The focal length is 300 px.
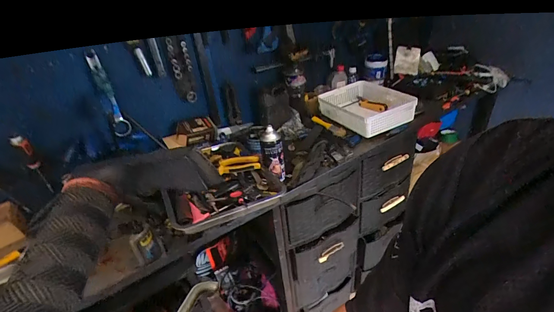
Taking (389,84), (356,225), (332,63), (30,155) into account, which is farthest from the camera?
(389,84)

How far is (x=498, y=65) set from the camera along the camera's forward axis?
137.1 centimetres

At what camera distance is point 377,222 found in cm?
128.5

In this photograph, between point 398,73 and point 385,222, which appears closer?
point 385,222

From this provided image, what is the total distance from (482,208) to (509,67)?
1.55 meters

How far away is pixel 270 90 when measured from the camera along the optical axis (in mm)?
1115

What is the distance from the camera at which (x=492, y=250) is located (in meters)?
0.20

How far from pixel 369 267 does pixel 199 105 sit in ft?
3.40

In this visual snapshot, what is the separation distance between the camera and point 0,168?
2.536 ft

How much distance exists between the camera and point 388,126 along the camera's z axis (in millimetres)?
1097

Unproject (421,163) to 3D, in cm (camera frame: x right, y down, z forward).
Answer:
(71.2, 3.7, 145.9)

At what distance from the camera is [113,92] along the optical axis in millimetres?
873

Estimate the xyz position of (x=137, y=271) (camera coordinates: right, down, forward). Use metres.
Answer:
(-0.335, 0.277, 0.711)

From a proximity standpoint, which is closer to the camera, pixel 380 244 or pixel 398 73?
pixel 380 244

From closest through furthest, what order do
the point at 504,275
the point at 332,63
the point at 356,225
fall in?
1. the point at 504,275
2. the point at 356,225
3. the point at 332,63

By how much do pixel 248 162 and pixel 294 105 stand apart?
49.8 cm

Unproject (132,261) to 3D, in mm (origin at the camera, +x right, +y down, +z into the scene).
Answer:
(-340, 248, 699)

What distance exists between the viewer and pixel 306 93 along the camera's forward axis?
127.5 cm

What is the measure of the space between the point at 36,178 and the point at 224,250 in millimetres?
868

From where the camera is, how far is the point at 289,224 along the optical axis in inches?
38.18

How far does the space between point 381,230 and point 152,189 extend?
958 mm

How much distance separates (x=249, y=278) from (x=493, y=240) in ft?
4.61
